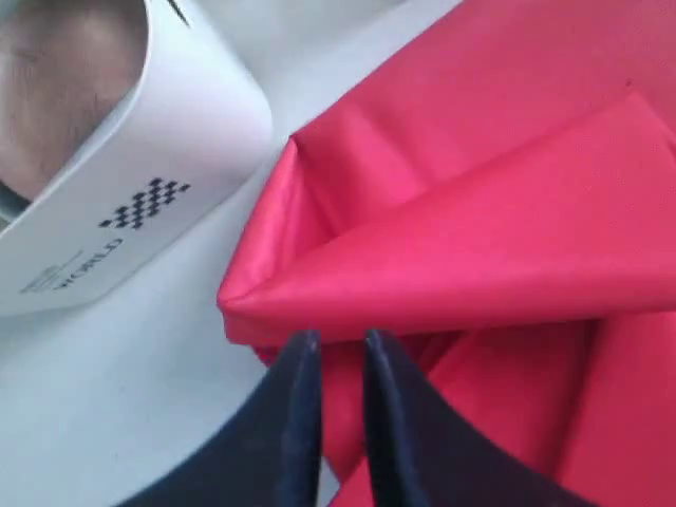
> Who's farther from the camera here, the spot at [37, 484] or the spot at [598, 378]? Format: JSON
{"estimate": "spot at [37, 484]"}
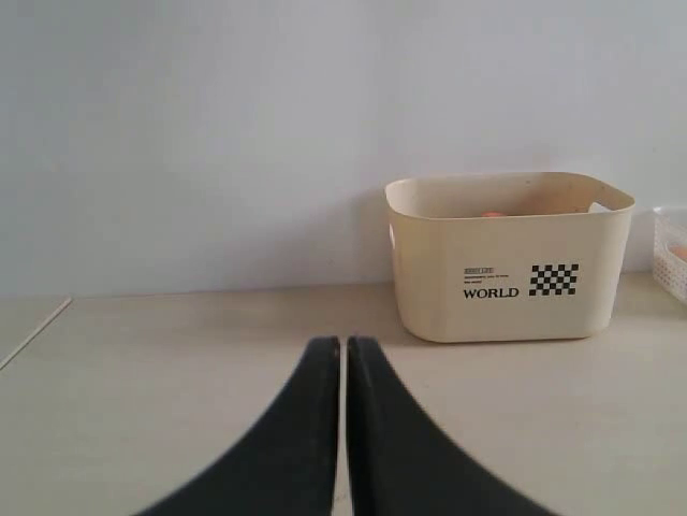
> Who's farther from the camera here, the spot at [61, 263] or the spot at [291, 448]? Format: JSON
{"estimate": "spot at [61, 263]"}
